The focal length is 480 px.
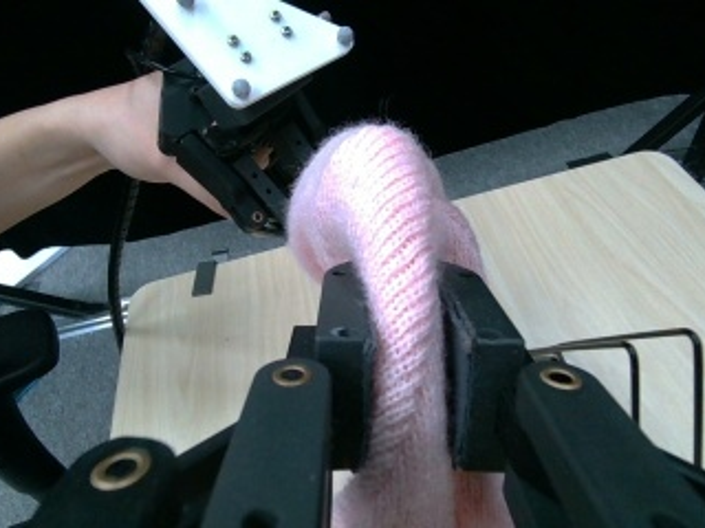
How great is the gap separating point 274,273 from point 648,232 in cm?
37.0

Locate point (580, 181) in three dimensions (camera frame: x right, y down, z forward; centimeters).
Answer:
(24.4, -8.8, 51.1)

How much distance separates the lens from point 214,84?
0.164 metres

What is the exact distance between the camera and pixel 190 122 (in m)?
0.208

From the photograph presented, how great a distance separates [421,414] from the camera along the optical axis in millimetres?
80

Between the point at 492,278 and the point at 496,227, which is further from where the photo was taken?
the point at 496,227

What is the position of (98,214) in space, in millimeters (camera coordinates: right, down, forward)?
(-675, -132, 1263)

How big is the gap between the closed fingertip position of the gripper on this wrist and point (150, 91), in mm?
196

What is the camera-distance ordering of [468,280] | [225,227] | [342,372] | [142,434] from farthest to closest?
1. [225,227]
2. [142,434]
3. [468,280]
4. [342,372]

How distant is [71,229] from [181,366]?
1.056 meters

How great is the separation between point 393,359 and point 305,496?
0.114 feet

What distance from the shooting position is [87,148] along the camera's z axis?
0.276 m

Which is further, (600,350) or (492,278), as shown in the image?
(492,278)

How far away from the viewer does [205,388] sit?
0.431 metres

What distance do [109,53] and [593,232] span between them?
95.6 centimetres

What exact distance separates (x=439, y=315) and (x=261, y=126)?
0.524 feet

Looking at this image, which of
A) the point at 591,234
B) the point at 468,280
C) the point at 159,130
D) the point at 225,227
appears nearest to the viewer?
the point at 468,280

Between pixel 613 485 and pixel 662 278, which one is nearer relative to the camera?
pixel 613 485

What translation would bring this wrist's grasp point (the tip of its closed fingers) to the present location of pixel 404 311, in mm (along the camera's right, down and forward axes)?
(1, 2, -29)

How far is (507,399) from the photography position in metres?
0.075

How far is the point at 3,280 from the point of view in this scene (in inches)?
56.64

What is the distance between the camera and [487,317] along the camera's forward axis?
0.083 metres

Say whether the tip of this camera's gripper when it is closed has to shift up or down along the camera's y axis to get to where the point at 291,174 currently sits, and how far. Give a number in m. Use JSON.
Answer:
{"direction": "up", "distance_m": 0.054}

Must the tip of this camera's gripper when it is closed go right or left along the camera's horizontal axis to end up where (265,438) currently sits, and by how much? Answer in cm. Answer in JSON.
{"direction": "left", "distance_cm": 1.9}

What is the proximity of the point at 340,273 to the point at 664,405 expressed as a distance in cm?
35.9

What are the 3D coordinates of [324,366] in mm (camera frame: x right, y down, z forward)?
(-4, 17, 78)

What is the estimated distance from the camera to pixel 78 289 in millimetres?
1449
